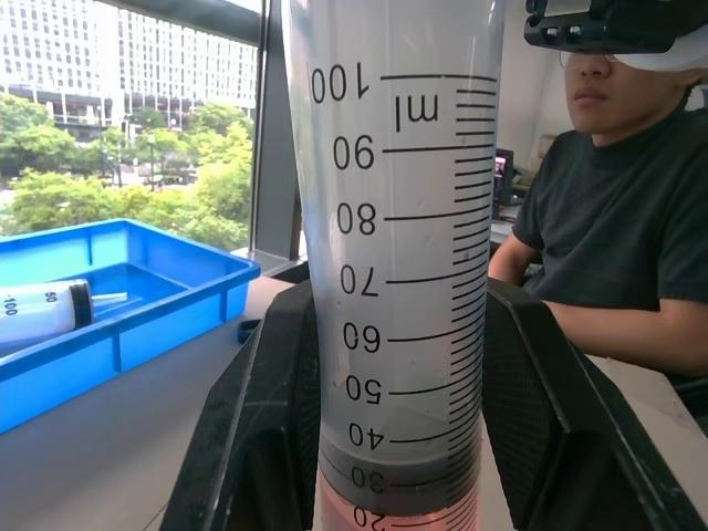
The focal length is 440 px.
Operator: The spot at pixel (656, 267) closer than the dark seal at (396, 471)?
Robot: No.
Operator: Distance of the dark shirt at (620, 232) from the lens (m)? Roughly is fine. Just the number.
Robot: 0.75
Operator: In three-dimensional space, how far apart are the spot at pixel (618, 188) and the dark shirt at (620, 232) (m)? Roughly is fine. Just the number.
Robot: 0.08
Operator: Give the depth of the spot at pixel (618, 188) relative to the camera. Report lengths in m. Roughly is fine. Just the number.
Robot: 0.76
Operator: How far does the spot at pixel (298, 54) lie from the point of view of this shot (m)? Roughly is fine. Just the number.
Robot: 0.06
